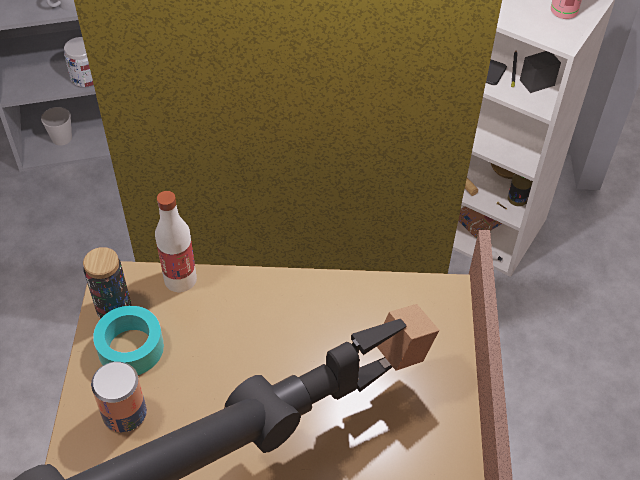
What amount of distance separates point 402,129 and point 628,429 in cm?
102.3

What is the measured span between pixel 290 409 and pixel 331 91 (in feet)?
2.121

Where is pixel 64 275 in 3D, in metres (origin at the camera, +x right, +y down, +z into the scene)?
(-0.697, 0.097, 2.594)

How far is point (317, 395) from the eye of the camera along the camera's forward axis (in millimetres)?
1450

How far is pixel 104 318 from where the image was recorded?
1646mm

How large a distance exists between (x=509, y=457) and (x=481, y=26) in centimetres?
72.9

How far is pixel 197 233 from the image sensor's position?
2.129 metres

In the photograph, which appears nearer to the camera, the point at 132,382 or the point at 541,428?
the point at 132,382

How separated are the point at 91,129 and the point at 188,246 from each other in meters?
1.390

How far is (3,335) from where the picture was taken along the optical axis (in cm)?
247.3

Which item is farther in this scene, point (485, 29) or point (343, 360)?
point (485, 29)

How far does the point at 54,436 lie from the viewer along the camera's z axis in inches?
61.41

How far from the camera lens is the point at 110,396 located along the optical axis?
148.3 cm

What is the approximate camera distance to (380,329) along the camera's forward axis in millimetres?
1476

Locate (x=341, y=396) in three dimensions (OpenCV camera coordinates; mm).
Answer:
(34, 247, 1502)

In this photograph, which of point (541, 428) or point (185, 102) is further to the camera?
point (541, 428)

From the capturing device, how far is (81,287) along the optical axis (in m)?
2.570
